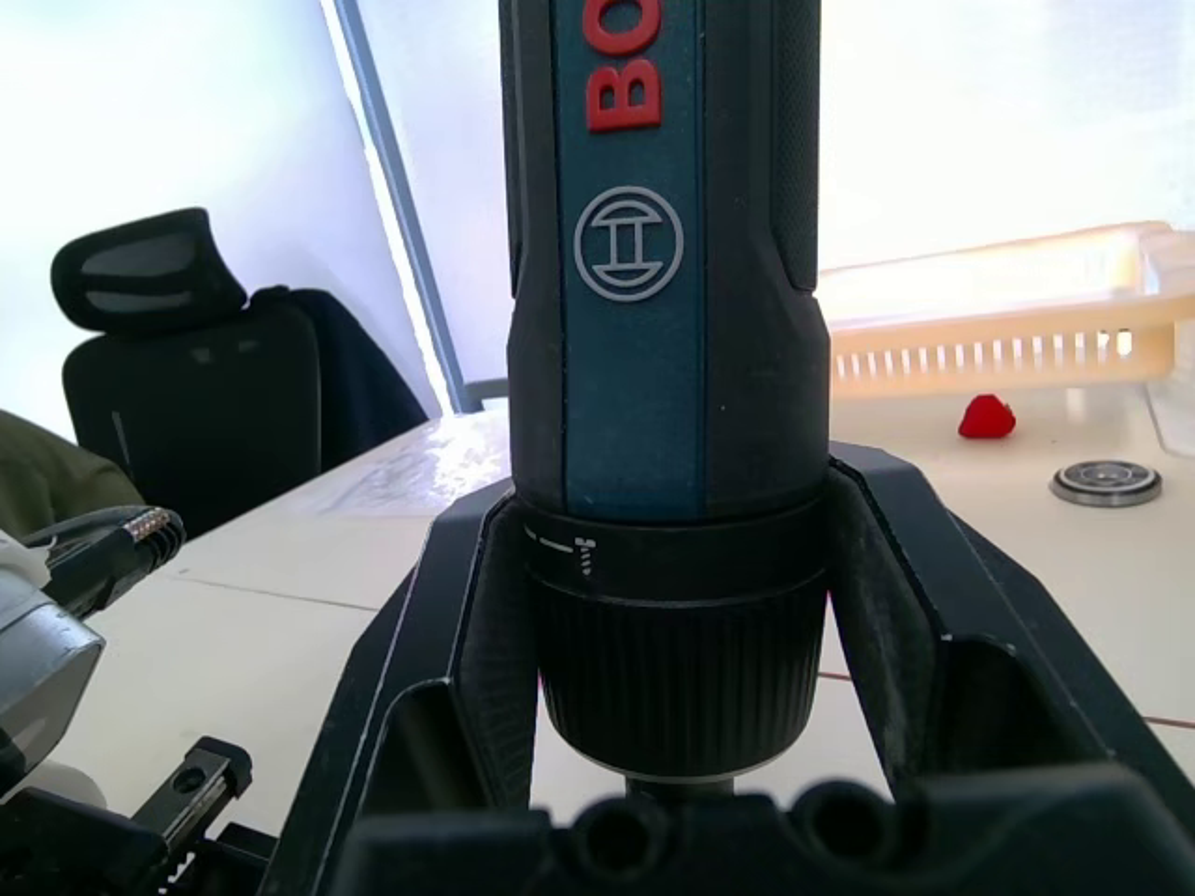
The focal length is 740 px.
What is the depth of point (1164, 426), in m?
0.414
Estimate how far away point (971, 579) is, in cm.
6.4
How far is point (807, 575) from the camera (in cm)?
8.2
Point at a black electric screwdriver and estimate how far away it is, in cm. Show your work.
Pixel: (669, 353)
Edges: (511, 400), (828, 393)
Size in the image = √((828 - 511)² + (400 - 393)²) = 317 px
Actual size ≈ 3.5 cm
Distance from the camera = focal length · actual size / size in the image = 740 · 3.5 / 317 = 8.2 cm
